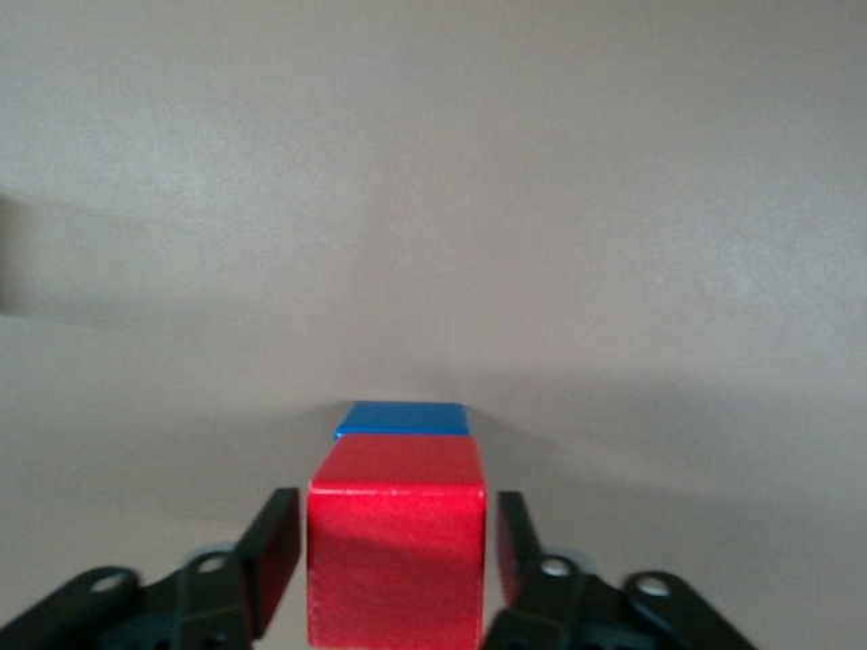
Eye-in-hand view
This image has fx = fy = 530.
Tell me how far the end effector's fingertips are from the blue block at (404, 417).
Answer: 2 inches
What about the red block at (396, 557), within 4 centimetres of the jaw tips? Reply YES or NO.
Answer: YES
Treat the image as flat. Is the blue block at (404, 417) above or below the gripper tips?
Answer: above
